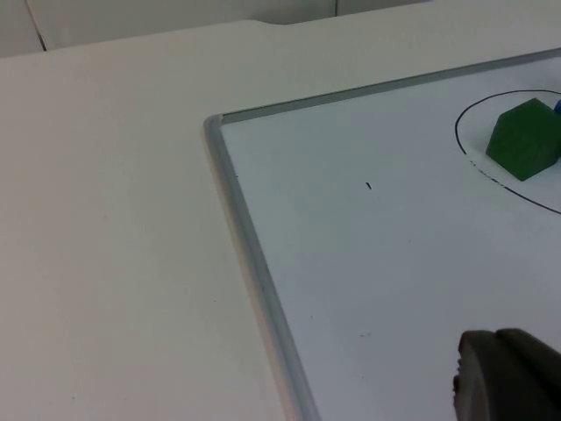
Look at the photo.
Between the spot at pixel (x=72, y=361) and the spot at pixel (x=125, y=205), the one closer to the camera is the spot at pixel (x=72, y=361).
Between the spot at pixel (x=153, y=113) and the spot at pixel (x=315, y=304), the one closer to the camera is the spot at pixel (x=315, y=304).
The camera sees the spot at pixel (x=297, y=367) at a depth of 41 centimetres.
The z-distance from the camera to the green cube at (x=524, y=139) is 51 centimetres.
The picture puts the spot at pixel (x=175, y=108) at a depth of 61 centimetres.
